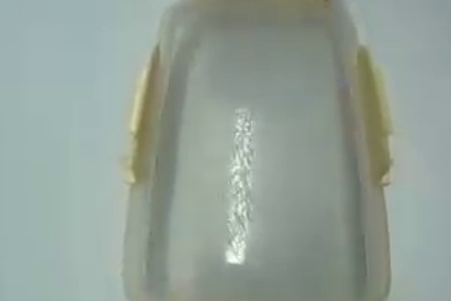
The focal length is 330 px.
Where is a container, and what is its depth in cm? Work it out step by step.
Position in the image: (262, 160)
Endpoints: (130, 162), (388, 162)
Size in pixels = 388 - 130 = 258 px
True size ≈ 11.9 cm
Distance from the camera = focal length · true size / size in pixels = 330 · 11.9 / 258 = 15.2 cm
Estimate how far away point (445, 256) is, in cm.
15.0
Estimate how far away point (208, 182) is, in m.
0.14
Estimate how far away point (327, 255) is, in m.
0.13
